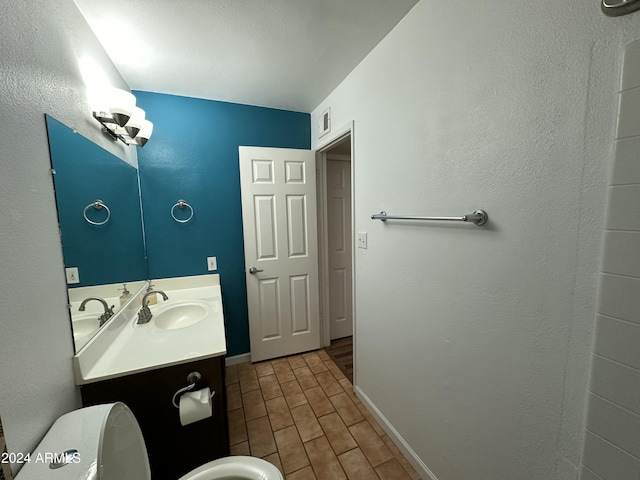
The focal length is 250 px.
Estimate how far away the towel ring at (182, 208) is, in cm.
211.5
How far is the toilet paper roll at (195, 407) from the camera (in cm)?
106.5
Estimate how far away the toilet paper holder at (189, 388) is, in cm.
112.3
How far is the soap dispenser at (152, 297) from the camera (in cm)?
178.6
